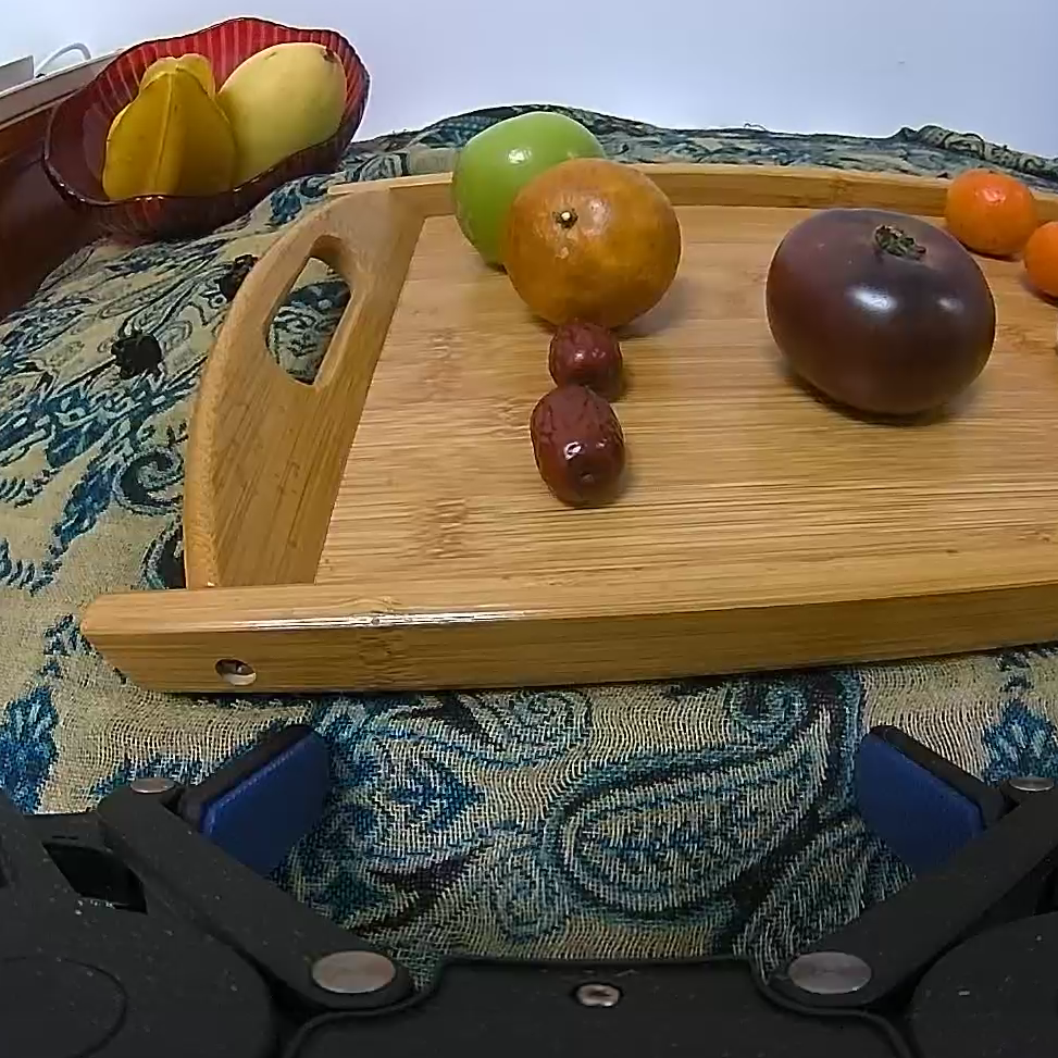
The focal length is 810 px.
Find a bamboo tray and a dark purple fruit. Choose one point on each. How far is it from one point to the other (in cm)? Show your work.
Bamboo tray: pixel (373, 530), depth ~ 18.5 cm
Dark purple fruit: pixel (579, 442), depth ~ 17.9 cm
Difference across the image ~ 5.2 cm
Depth difference = 18.5 - 17.9 = 0.6 cm
Total distance = sqrt(difference across the image**2 + depth difference**2) = sqrt(5.2**2 + 0.6**2) = 5.2 cm
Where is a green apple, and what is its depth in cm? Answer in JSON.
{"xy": [531, 142], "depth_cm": 25.5}
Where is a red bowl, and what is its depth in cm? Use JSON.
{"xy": [77, 127], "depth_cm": 40.6}
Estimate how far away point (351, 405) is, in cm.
21.9
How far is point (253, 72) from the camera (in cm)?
38.5
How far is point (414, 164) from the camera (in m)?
0.392
